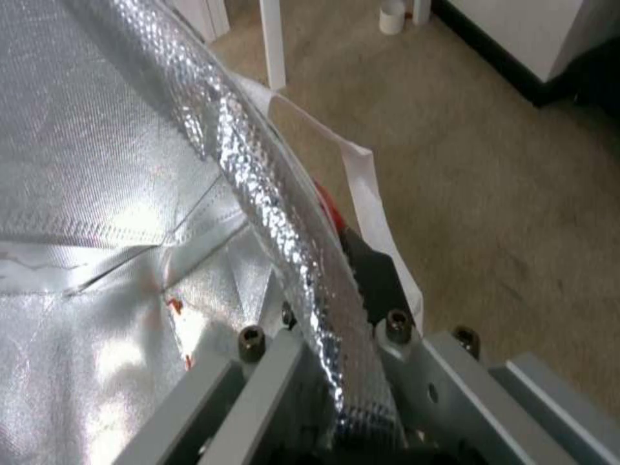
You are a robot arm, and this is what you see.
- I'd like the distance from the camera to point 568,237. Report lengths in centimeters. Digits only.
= 66.9
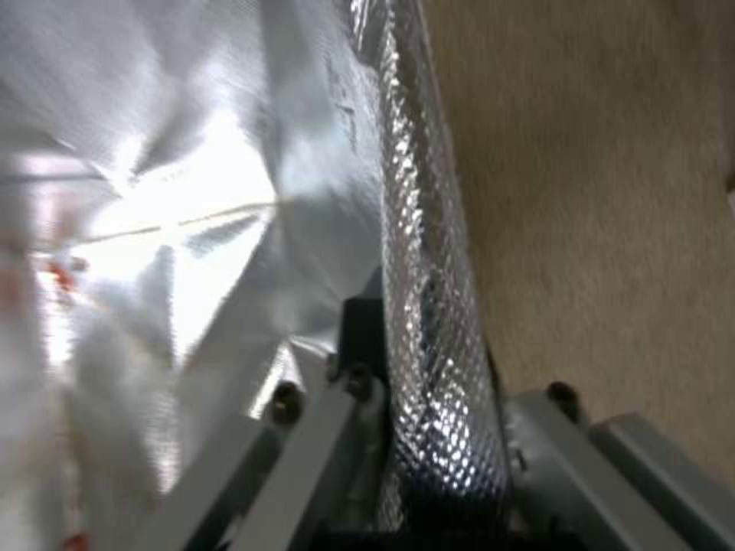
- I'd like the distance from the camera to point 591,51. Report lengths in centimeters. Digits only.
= 45.7
